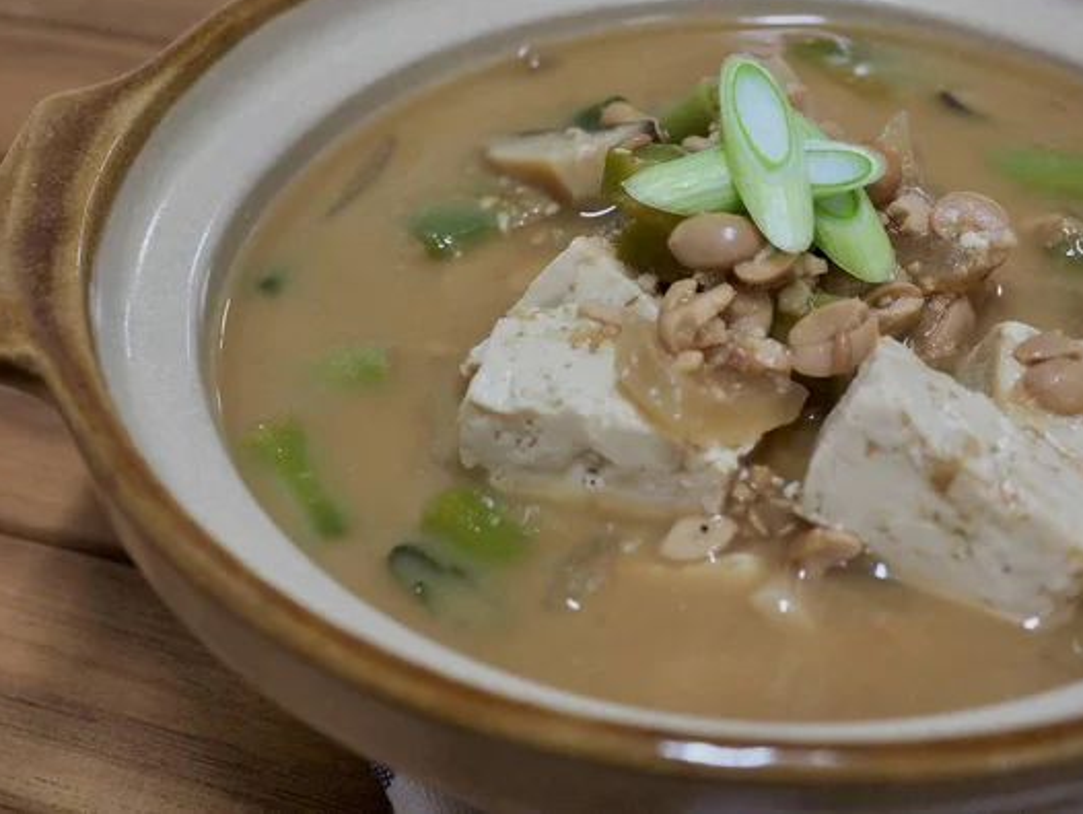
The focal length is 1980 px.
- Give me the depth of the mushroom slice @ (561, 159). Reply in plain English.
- Roughly 316 mm.
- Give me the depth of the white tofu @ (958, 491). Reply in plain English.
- Roughly 251 mm.
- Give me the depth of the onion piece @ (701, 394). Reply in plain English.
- Roughly 265 mm.
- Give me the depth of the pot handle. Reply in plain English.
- Roughly 260 mm.
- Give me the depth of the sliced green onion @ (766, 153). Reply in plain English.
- Roughly 289 mm.
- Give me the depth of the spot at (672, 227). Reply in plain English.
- Roughly 285 mm.
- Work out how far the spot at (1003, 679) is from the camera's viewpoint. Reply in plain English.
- 248 mm, roughly.
